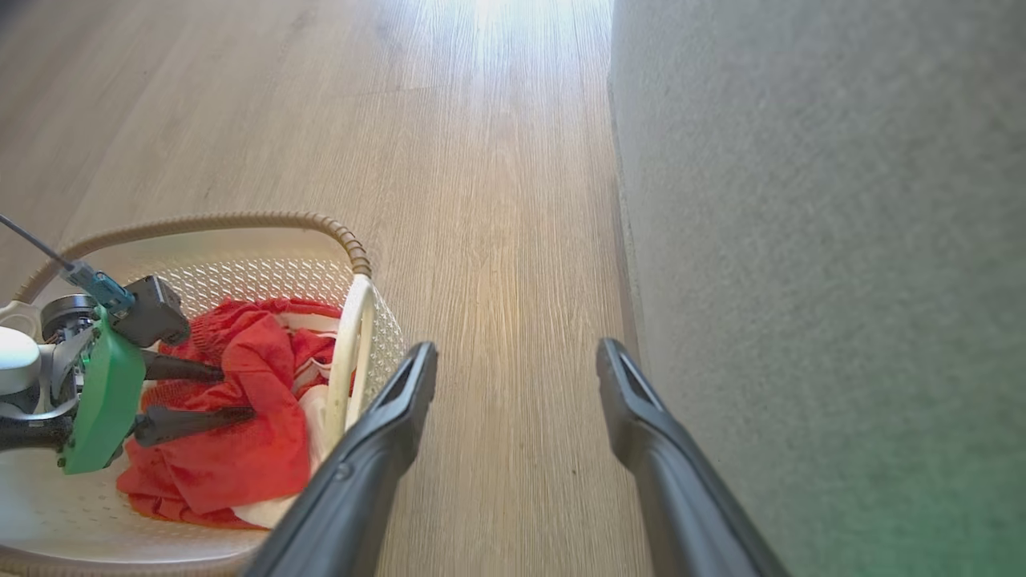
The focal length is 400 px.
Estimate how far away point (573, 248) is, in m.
0.43
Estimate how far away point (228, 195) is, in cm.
52.1
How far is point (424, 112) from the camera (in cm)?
54.8
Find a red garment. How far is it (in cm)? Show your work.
Location: (219, 470)
Edges: (205, 524), (246, 302)
Span in pixels = sqrt((246 - 205)**2 + (524 - 302)**2) = 226 px
Real span ~ 18.2 cm
Distance from the camera = focal length * real span / span in pixels = 400 * 18.2 / 226 = 32.2 cm
